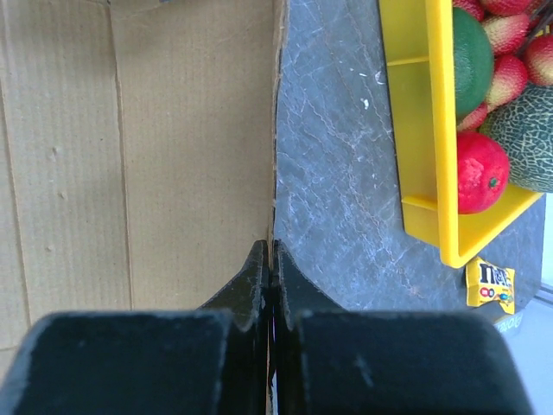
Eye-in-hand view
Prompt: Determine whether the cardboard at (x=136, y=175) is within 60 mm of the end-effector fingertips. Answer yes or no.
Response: No.

